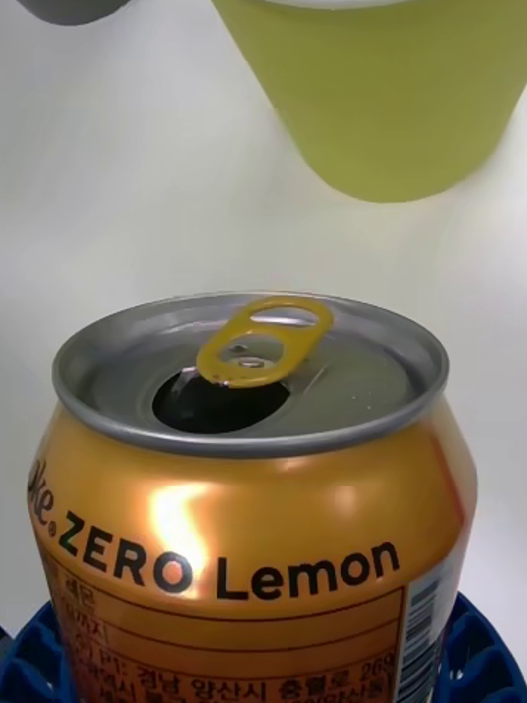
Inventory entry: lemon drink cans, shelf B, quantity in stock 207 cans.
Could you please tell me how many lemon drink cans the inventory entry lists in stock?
The inventory entry lists 207 cans in stock.
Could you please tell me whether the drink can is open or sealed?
It is open
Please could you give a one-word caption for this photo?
Can
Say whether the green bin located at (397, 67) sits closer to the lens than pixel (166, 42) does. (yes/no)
yes
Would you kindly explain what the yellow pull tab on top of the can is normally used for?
It is normally used to open the can by lifting it.
